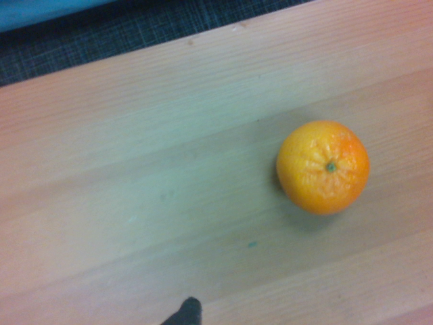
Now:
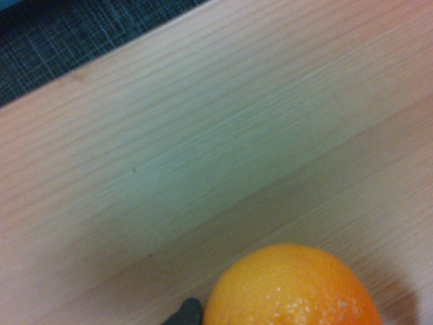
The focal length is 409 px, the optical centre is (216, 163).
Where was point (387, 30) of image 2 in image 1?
[401, 44]
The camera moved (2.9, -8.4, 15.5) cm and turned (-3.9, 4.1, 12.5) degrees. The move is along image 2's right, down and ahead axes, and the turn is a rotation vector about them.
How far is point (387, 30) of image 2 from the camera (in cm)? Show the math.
Match in image 1: (401, 44)
Lens distortion: small
Without the rotation = (401, 44) rotated by (3.9, -4.1, -12.5) degrees = (338, -17)
Parallax in x = 338 - 387 = -49 px
Pixels from centre = 338 - 216 = 122 px
Depth = (focal length * move right - pixels from centre * move ahead) / parallax = (409 * 2.9 - 122 * 15.5) / (-49) = (1186.1 - 1891) / (-49) = -704.9 / (-49) = 14.4 cm
